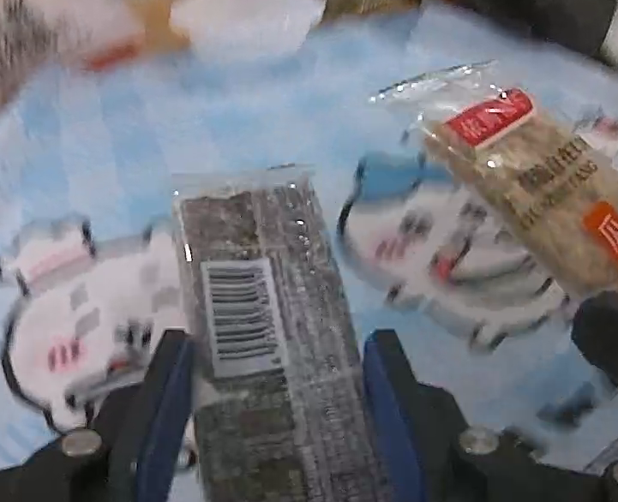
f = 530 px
Seen from the camera, the counter near (111, 159) lies at a depth of 13.5 inches.
In terms of distance to the camera, between the surface at (200, 306) and the surface at (431, 283) the larger belongs to the surface at (431, 283).
Comparing the surface at (519, 24) with the surface at (530, 411), the nearer to the camera is the surface at (530, 411).
From where the picture was taken, the surface at (225, 388) is about 4.7 inches away.
